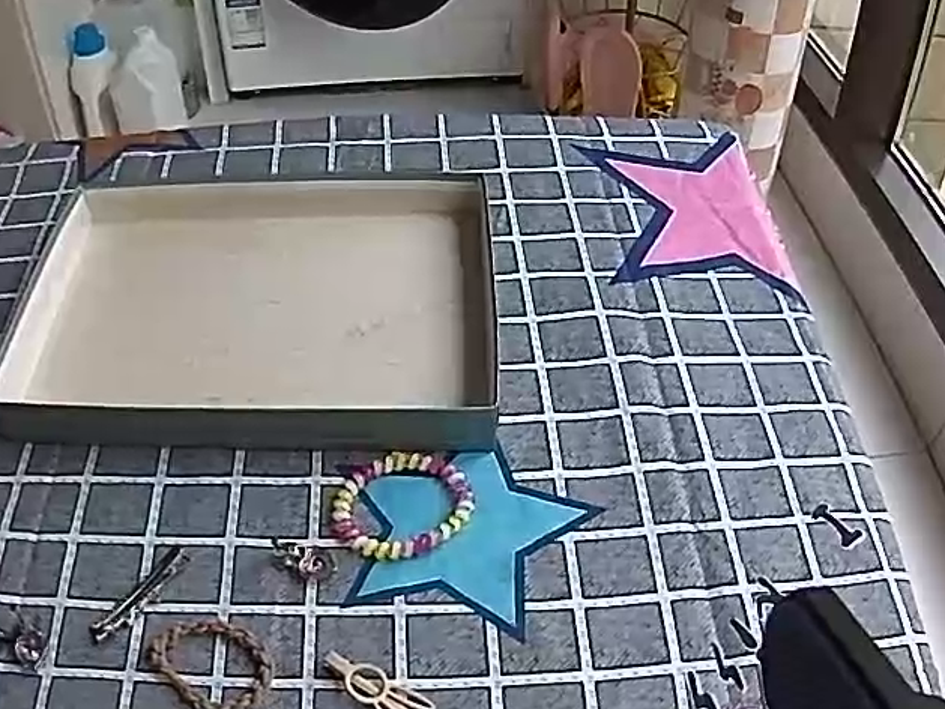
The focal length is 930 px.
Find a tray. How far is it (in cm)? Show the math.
Pixel: (212, 308)
Edges: (17, 312), (493, 312)
Span in pixels = 493 - 17 = 476 px
True span ≈ 30.4 cm
Distance = focal length · true span / span in pixels = 930 · 30.4 / 476 = 59.4 cm
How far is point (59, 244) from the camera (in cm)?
60.8
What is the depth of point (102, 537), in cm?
47.2
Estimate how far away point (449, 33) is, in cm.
170.0
